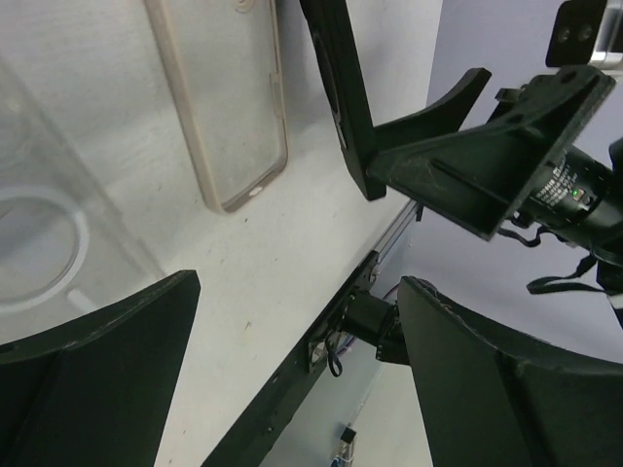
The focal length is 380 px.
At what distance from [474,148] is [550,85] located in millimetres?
57

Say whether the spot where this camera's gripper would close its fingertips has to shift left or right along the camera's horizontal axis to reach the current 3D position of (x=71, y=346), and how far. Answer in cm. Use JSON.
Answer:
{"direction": "left", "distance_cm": 4.3}

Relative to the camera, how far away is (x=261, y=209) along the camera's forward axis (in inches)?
11.39

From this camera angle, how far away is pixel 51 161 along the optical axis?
151 mm

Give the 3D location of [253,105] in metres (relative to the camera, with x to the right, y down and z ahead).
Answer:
(-0.035, -0.083, 0.240)

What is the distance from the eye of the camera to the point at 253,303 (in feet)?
1.067

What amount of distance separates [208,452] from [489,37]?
0.605 meters

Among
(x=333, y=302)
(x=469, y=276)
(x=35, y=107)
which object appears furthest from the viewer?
(x=469, y=276)

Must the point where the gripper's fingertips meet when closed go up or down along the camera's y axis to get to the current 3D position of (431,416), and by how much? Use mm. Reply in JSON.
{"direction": "down", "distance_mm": 34}

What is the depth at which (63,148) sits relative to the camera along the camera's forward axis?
153 millimetres

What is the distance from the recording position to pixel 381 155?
210mm

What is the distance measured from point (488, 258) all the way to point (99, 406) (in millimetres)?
751

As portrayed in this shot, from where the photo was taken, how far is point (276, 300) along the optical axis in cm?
36.1

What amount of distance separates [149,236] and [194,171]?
0.044 metres

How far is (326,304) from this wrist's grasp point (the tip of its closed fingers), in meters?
0.342

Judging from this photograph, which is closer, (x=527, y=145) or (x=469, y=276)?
(x=527, y=145)

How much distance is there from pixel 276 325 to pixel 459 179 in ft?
0.779

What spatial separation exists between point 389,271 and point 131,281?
0.553m

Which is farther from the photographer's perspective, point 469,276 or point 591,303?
point 469,276

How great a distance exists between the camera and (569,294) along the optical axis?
67.8 cm

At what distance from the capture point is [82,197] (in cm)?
16.7

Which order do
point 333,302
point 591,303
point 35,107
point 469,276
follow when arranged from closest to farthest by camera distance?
point 35,107 → point 333,302 → point 591,303 → point 469,276

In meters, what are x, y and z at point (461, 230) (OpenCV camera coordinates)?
(0.288, -0.015, 0.722)

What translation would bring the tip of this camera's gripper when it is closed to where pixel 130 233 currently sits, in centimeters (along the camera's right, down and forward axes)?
(-8.7, -1.9, 4.6)

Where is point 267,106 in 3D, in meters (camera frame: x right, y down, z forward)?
(-0.028, -0.087, 0.252)

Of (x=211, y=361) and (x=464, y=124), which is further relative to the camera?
(x=464, y=124)

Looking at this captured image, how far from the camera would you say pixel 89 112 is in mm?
157
